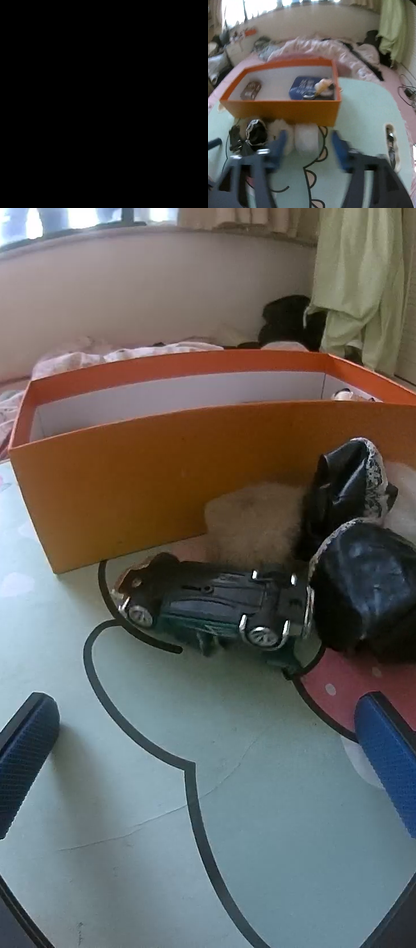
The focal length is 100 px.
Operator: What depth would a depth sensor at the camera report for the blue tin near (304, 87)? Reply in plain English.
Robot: I'd estimate 17.1 cm.
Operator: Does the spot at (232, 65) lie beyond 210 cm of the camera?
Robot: no
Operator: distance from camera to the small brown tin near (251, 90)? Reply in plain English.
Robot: Estimated at 20.4 cm.
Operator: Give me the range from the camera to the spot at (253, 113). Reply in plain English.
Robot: Its depth is about 15.3 cm.
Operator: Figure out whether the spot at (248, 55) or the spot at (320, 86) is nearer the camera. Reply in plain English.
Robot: The spot at (320, 86).
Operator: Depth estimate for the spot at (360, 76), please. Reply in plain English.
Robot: Roughly 38.8 cm.
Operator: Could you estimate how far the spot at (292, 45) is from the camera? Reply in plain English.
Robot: Close to 53.2 cm.
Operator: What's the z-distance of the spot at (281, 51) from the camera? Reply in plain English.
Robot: 55.2 cm from the camera.
